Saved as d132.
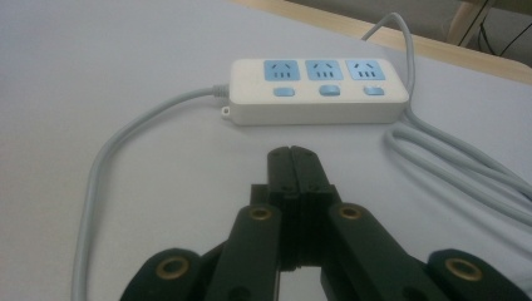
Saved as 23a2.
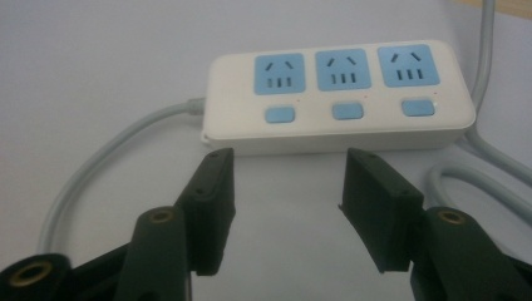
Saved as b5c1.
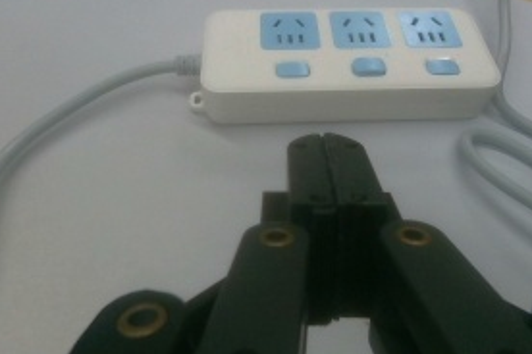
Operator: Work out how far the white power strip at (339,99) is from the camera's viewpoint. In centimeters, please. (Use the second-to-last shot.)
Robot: 17.2 centimetres
